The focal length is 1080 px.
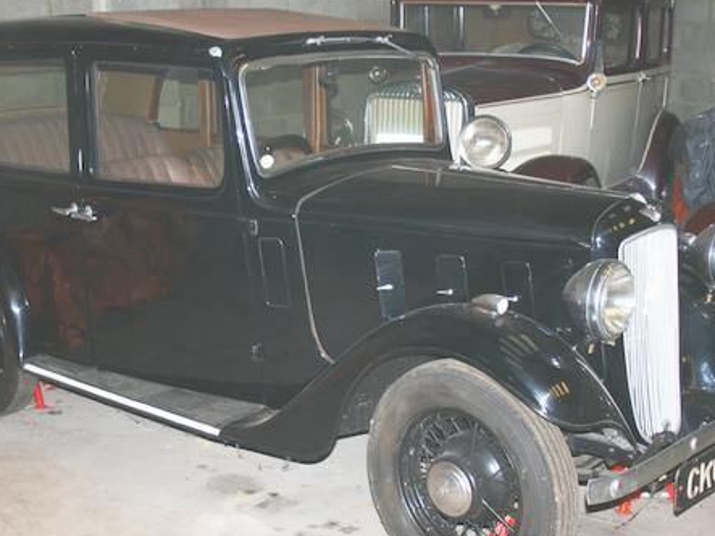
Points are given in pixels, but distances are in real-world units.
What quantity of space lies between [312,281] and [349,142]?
0.63m

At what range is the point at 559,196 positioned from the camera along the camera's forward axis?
3.42m

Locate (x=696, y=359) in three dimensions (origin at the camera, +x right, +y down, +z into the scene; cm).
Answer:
(112, 30, 360)

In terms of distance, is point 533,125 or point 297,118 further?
point 533,125

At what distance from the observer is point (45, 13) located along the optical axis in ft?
21.4

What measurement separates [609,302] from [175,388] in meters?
1.77

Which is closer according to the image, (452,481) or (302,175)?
(452,481)

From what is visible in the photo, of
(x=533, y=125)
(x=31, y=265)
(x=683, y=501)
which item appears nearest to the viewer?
(x=683, y=501)

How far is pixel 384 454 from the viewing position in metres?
3.34

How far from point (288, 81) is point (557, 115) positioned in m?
3.07

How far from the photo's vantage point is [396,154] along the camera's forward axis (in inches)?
159

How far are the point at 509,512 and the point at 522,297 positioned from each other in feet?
2.12

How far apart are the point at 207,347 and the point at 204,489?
564 millimetres

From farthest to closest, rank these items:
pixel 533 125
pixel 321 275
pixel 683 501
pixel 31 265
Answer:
pixel 533 125 > pixel 31 265 > pixel 321 275 > pixel 683 501

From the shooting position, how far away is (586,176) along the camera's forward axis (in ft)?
20.7

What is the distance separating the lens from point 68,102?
4.09 metres

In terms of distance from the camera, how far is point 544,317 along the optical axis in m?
3.29

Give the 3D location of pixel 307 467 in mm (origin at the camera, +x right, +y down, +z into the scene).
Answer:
(-201, 800, 4300)

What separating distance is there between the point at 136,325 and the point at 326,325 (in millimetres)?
870

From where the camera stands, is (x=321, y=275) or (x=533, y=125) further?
(x=533, y=125)

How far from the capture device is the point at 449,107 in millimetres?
5619

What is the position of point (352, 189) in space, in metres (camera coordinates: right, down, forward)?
(-0.02, -0.26, 3.63)

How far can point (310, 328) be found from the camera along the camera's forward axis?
3687 mm
